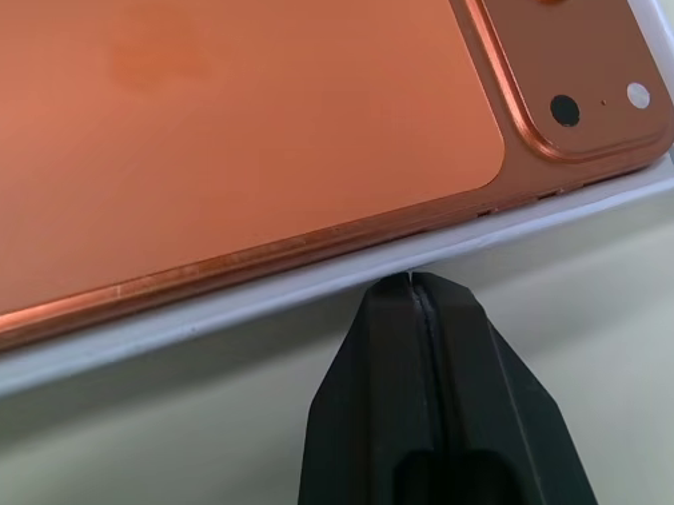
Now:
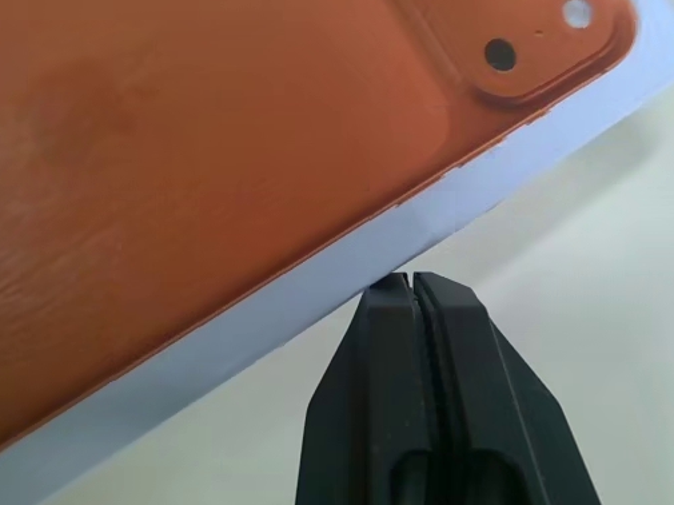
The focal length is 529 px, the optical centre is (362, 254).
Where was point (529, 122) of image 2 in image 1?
moved
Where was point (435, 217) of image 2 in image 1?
moved
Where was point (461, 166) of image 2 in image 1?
moved
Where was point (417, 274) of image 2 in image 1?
on the gripper
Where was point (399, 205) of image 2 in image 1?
moved
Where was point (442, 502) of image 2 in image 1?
on the gripper
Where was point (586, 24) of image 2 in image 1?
moved
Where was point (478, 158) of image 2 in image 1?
moved
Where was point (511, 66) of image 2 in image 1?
moved
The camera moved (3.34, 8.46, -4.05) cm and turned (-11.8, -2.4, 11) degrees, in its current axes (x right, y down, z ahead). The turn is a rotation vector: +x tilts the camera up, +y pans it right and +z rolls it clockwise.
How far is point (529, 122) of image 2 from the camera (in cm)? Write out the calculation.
In image 1: it moved, so can't triangulate
Estimated depth ≈ 9.9 cm
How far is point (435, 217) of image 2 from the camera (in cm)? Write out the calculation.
In image 1: it moved, so can't triangulate
Estimated depth ≈ 9.2 cm
